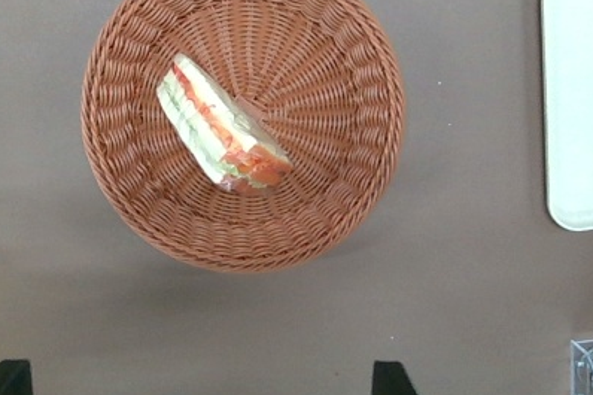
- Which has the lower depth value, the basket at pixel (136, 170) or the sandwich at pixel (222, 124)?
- the sandwich
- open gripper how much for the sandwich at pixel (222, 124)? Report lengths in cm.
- 5.7 cm
